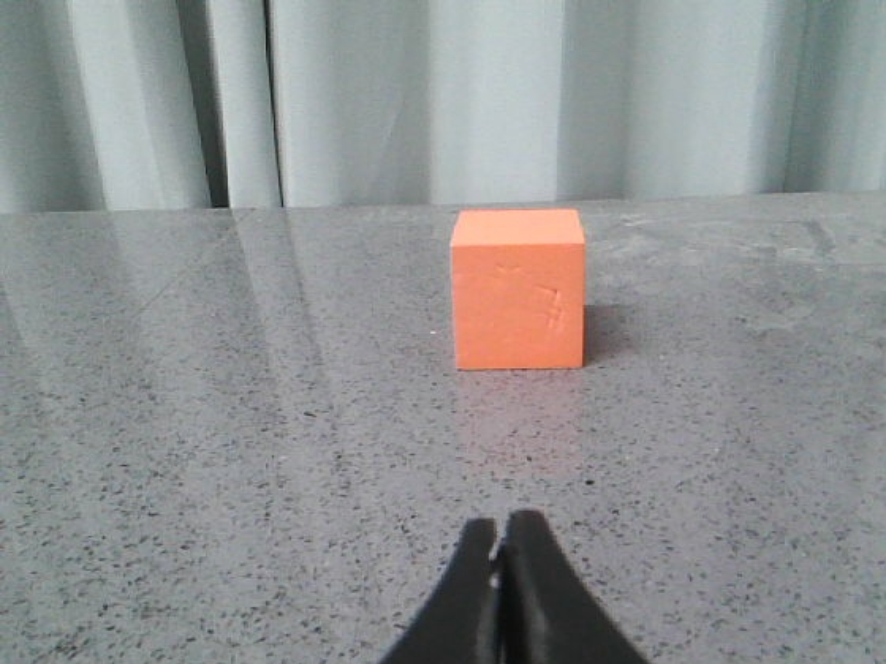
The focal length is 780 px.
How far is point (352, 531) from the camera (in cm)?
26.0
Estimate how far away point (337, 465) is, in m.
0.297
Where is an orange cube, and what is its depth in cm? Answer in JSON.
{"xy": [518, 260], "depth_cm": 34.3}
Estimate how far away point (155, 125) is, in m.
0.625
